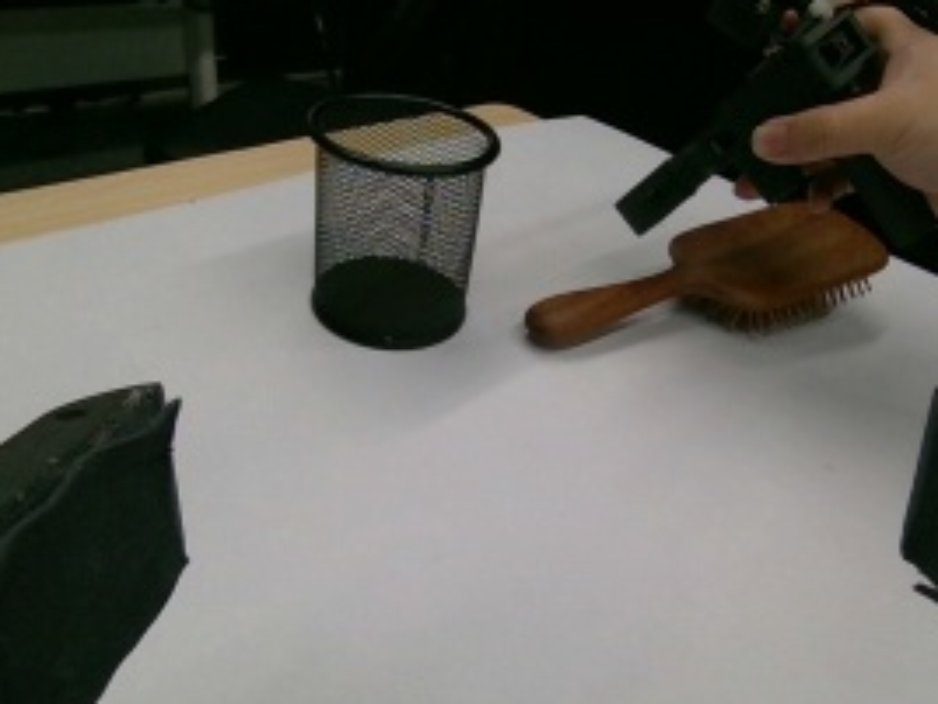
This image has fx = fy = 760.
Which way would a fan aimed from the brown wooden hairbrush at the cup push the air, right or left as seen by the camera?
left
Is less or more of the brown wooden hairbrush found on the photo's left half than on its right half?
less
